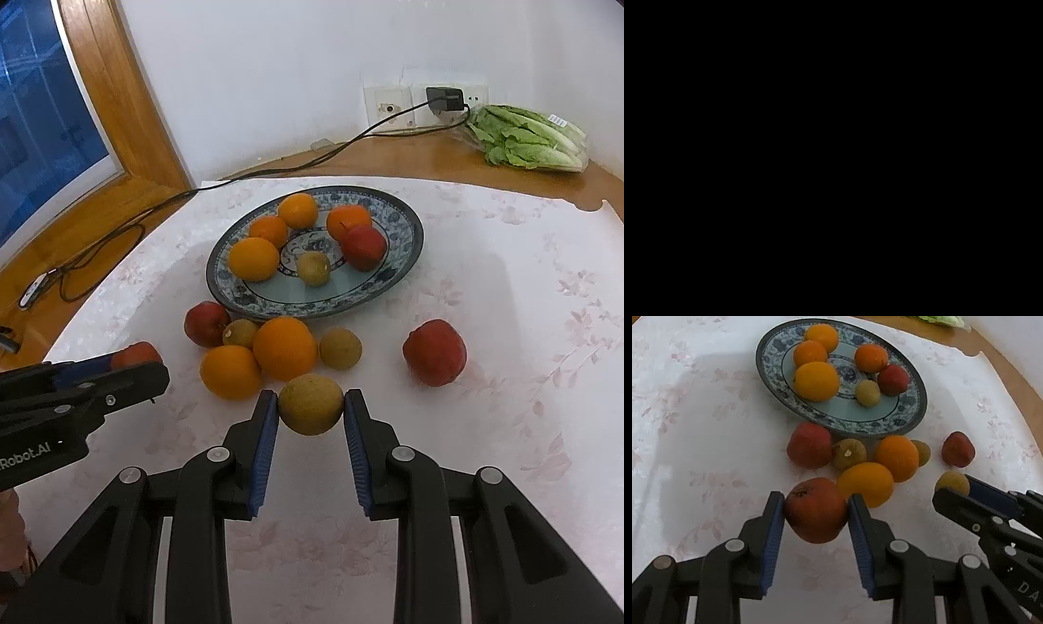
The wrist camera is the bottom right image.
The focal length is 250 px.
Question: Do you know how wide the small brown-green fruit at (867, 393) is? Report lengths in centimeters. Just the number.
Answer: 2.3

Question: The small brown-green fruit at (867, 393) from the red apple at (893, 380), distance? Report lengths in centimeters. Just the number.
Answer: 3.5

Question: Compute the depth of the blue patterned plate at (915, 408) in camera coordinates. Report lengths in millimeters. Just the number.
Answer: 223

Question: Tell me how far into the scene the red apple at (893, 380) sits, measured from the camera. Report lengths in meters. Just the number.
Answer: 0.219

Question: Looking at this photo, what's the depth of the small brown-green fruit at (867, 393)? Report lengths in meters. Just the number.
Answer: 0.207

